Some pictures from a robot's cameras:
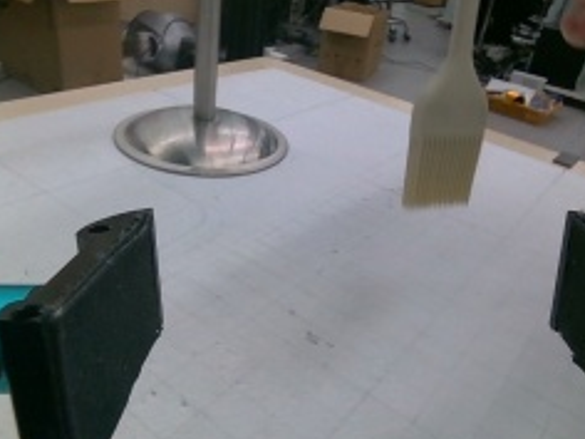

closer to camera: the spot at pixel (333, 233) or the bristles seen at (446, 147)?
The bristles seen at (446, 147), I think.
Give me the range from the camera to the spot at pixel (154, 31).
Roughly 2544 mm.
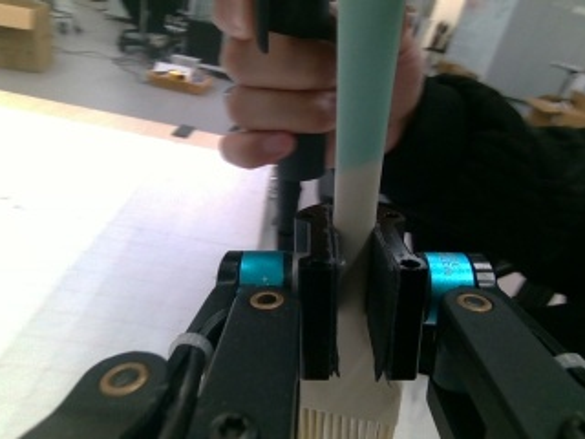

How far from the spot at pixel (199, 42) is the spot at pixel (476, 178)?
approx 3446 mm
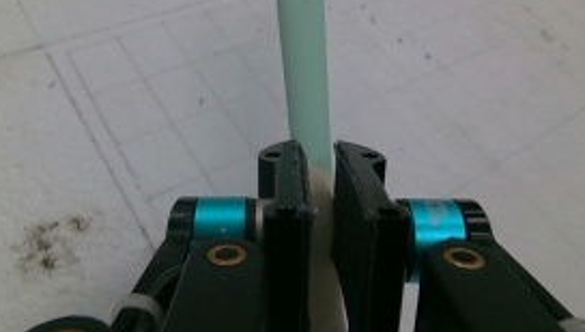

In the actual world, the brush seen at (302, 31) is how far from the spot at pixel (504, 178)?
Straight line: 99 mm.
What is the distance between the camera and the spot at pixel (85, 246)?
It's about 133 mm away.
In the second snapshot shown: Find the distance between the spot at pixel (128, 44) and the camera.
Around 3474 mm.
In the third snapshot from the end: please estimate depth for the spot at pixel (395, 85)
I'd say 3029 mm.
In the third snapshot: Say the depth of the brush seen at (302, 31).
Estimated at 134 mm.
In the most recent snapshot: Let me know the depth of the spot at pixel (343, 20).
Depth: 213 mm.
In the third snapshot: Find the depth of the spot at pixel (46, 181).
It's about 142 mm away.
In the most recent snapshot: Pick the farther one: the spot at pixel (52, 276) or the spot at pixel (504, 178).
The spot at pixel (504, 178) is farther.
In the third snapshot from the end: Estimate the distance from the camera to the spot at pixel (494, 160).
Depth: 523 mm.
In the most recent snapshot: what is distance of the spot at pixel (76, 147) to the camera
Approximately 150 mm.
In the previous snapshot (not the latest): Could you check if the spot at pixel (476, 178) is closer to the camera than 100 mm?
no
